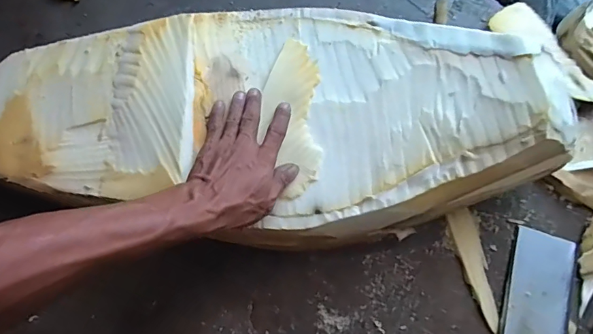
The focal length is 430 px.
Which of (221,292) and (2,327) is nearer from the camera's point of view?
(2,327)

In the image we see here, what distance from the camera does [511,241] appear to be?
0.602m

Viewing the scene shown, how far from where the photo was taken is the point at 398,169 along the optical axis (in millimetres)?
497

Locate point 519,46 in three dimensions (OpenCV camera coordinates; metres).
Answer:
(0.252, -0.138, 0.492)

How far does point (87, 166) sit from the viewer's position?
1.590 feet

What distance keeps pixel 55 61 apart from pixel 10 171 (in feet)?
0.471

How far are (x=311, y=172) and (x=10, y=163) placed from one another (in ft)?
1.156

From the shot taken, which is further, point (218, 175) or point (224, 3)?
point (224, 3)

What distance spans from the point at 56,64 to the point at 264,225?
0.327 metres

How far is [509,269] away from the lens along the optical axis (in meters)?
0.594

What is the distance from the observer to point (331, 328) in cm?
56.7

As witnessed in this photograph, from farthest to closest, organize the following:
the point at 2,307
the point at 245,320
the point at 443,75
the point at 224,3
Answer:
the point at 224,3 → the point at 245,320 → the point at 443,75 → the point at 2,307

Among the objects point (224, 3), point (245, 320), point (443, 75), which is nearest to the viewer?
point (443, 75)

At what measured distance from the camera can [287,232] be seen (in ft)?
1.645

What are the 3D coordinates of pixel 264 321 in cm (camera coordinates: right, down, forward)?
(-4.3, 19.2, 56.3)

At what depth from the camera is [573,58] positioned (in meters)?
0.665

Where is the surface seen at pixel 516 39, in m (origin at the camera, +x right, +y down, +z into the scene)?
(0.251, -0.148, 0.496)

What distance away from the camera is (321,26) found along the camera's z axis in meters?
0.546

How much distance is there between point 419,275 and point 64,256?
434 mm

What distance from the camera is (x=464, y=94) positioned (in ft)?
1.642

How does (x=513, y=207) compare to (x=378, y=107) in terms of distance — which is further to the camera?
(x=513, y=207)

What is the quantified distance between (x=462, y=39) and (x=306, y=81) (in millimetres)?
192

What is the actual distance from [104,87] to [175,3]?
219 mm
